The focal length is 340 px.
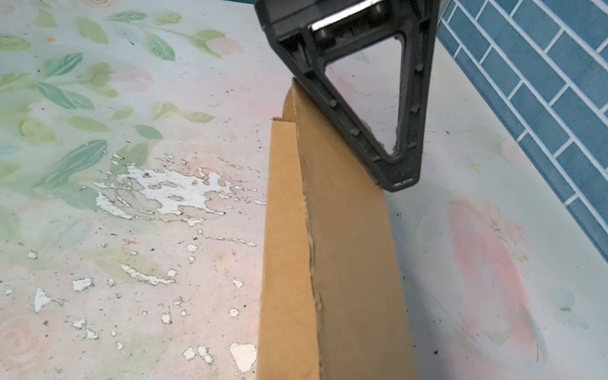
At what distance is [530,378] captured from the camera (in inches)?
11.49

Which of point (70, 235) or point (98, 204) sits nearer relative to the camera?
point (70, 235)

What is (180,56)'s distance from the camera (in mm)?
444

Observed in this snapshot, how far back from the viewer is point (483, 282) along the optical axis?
344 mm

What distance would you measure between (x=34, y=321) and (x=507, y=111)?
0.659 metres

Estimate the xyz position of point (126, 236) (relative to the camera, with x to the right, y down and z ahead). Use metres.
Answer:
(-0.142, 0.037, 0.289)

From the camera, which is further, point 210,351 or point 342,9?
point 210,351

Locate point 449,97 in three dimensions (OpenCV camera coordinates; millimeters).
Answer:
(237, -137, 550)

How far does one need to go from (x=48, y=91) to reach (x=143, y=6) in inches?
7.38

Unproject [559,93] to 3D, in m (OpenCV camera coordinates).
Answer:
(0.378, -0.132, 0.495)

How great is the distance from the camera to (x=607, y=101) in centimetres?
43.7

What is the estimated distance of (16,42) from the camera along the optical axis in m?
0.392

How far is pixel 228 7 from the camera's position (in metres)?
0.539

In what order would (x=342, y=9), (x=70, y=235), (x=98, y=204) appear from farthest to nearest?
(x=98, y=204), (x=70, y=235), (x=342, y=9)

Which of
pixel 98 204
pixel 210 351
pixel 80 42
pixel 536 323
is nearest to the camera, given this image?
pixel 210 351

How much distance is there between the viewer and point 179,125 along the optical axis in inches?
14.79

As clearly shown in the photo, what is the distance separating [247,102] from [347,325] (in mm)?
351

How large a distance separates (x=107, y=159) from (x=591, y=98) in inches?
23.31

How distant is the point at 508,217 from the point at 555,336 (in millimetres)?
139

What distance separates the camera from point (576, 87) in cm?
47.4

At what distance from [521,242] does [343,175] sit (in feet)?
1.153

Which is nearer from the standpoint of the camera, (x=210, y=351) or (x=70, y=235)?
(x=210, y=351)

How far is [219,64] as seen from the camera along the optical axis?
454 mm
